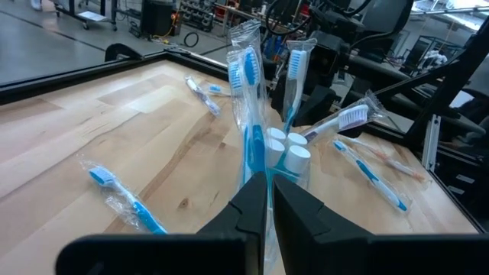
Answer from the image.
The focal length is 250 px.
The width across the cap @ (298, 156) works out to 0.02 m.
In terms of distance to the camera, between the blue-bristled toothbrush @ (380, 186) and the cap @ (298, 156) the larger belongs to the blue-bristled toothbrush.
